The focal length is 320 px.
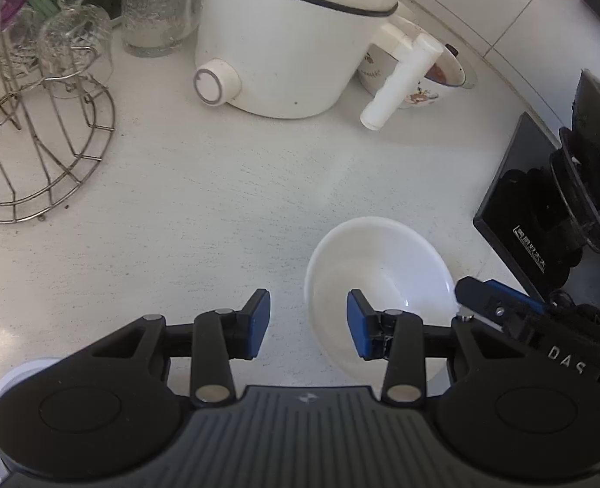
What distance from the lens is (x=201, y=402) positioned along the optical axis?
0.059 metres

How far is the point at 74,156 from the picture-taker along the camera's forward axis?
0.685 feet

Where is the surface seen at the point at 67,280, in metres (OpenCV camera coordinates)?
(-0.157, 0.027, 0.179)

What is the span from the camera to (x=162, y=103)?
25.6cm

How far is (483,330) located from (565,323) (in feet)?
0.517

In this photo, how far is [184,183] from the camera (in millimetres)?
236

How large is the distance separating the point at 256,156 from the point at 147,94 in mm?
124

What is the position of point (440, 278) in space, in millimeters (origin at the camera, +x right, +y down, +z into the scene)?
(103, 26, 224)

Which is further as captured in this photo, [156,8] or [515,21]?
[515,21]

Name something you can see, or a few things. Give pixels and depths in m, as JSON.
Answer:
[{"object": "pale tabletop", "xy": [205, 209], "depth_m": 0.233}, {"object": "empty white bowl", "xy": [379, 283], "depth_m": 0.251}]

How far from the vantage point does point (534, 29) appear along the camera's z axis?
45.4cm

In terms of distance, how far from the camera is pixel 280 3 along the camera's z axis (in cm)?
17.5

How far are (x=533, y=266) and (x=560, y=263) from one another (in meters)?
0.091

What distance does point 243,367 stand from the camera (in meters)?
0.199

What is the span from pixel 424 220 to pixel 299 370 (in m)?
0.187

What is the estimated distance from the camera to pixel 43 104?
0.210 metres

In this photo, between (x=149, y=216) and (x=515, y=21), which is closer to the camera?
(x=149, y=216)

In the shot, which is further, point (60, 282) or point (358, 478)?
point (60, 282)
